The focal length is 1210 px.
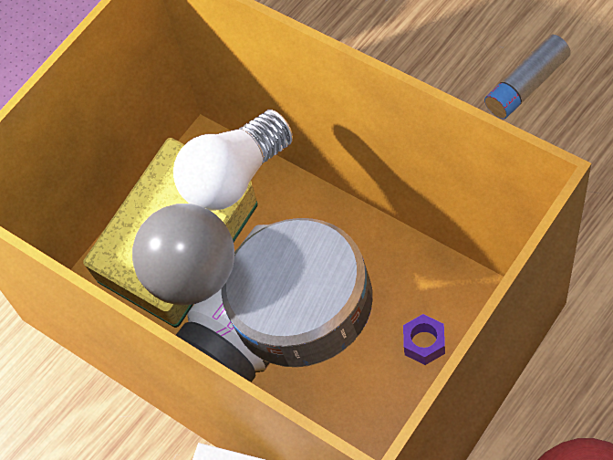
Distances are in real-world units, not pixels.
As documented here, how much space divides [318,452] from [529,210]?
0.20 metres

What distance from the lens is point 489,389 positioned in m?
0.69

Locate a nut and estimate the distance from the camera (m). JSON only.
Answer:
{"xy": [420, 327], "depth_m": 0.769}

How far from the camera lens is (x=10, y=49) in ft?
5.63

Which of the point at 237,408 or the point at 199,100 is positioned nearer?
the point at 237,408

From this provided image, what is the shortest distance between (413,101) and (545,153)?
8.4 cm

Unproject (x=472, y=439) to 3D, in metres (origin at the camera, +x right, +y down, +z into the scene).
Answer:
(0.099, 0.125, 0.721)

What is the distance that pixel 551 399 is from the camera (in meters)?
0.75

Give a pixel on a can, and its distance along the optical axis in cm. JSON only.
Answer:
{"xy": [298, 292], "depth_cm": 68.6}

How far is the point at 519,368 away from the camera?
2.435 ft

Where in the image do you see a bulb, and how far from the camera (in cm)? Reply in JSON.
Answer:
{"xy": [228, 161], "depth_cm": 69.8}

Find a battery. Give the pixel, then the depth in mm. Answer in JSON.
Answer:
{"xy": [527, 77], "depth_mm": 842}

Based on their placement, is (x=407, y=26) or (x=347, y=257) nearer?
(x=347, y=257)

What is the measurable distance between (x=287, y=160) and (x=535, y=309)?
232 millimetres

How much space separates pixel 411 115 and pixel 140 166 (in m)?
0.23

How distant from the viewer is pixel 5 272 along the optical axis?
716 mm

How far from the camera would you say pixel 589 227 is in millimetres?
803

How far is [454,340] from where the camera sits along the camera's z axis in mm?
771

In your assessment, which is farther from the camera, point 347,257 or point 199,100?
point 199,100

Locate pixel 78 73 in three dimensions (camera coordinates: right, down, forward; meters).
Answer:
(-0.137, -0.094, 0.728)

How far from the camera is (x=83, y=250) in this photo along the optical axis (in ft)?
2.72
